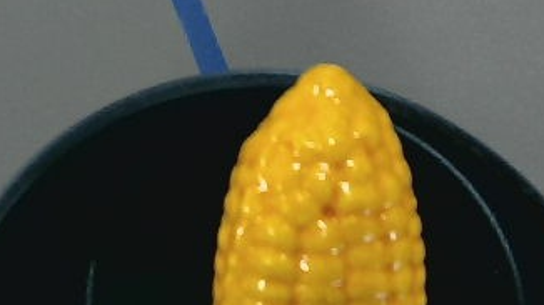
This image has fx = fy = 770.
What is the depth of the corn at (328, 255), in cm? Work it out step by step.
True span: about 4.0 cm
Edges: (216, 255), (424, 255)
Apparent span = 424 - 216 = 208 px
Distance = focal length * true span / apparent span = 770 * 4.0 / 208 = 14.8 cm
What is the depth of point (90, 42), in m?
0.281
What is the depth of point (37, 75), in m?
0.284
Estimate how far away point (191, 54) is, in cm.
27.5
